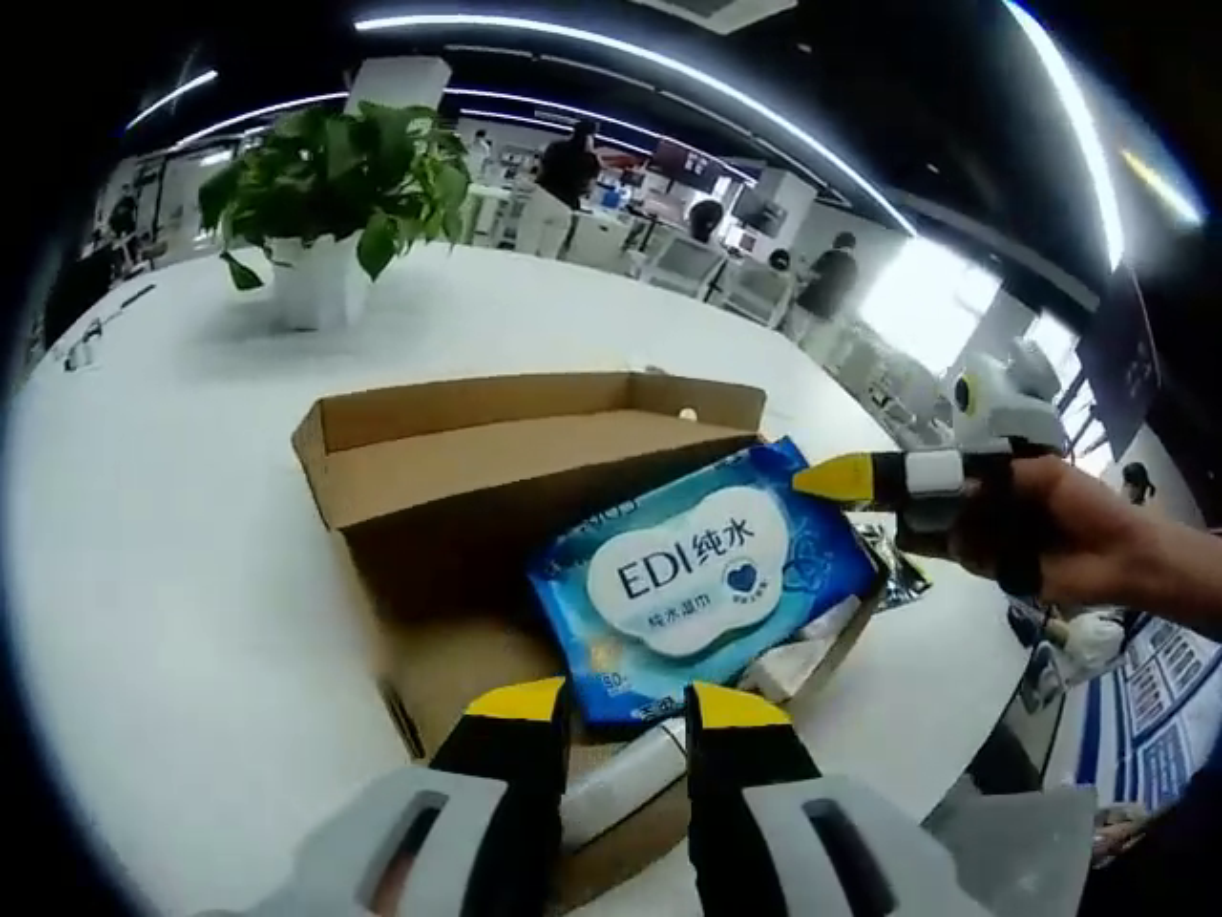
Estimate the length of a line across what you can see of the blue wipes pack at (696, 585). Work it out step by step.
Real size ≈ 10.3 cm
Opposite edges: (643, 496), (744, 667)
Size in the image = √((744 − 643)² + (667 − 496)²) = 199 px
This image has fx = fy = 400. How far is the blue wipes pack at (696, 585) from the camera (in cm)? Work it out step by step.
Depth = focal length × real size / size in the image = 400 × 10.3 / 199 = 20.7 cm
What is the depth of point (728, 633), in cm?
18.7
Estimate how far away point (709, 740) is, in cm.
7.1
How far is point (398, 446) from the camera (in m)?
0.241
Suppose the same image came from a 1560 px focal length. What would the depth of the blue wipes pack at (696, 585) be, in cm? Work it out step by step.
Depth = focal length × real size / size in the image = 1560 × 10.3 / 199 = 80.7 cm
